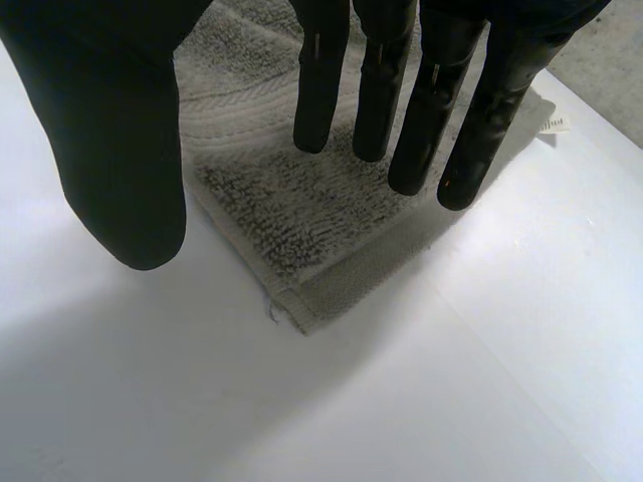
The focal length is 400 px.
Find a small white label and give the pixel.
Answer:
[553, 124]

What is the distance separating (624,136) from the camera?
528mm

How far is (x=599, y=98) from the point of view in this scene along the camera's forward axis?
1.777 ft

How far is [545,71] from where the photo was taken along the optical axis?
1.856 ft

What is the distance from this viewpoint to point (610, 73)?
525mm

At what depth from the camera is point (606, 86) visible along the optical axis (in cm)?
53.3
